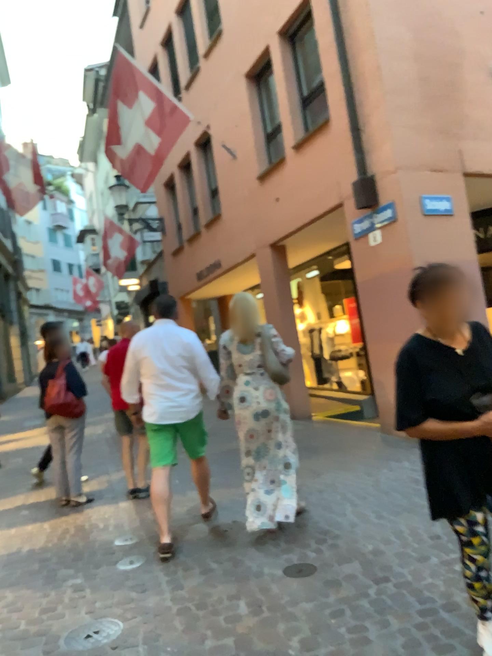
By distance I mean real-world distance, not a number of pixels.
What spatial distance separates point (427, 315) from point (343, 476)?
308 cm

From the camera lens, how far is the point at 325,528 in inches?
146

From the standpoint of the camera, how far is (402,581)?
2826 mm

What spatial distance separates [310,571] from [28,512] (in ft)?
9.41

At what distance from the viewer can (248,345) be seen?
12.9 ft

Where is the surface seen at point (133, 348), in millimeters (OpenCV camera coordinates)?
(-817, 202, 4035)

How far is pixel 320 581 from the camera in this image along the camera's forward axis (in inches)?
116

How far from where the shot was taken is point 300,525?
3803 mm

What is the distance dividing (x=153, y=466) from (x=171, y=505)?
0.88 metres

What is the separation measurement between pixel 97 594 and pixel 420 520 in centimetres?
208

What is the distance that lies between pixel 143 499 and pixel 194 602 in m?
2.13

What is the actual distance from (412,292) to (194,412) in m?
2.25

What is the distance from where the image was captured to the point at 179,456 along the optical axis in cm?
412

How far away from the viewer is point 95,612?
2.95m

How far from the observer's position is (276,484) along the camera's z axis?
3705 mm

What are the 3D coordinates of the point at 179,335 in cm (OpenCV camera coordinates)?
(-47, 11, 396)

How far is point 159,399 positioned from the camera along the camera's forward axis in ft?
12.9

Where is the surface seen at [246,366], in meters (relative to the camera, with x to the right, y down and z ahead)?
(0.01, 0.32, 3.91)
